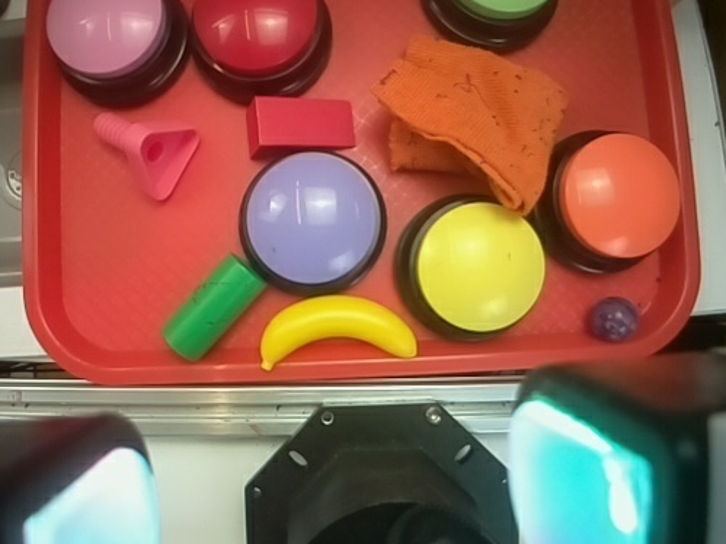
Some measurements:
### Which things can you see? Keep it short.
Domed buttons, an orange cloth, a toy banana, a green cylinder, a red block, a pink funnel-like piece, a purple ball and a red tray.

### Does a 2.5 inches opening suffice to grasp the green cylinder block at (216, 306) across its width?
yes

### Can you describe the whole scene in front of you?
A red tray holds several round, domed buttons with black bases in different colours, along with a crumpled orange cloth, a toy banana, a green cylinder, a red block, a pink funnel-like piece and a small purple ball. The tray rests above a metal edge and a white surface. Parts of my gripper show at the bottom of the view.

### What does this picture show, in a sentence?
It shows a red tray of colourful domed buttons and small toy-like objects, seen from above with my gripper at the bottom edge.

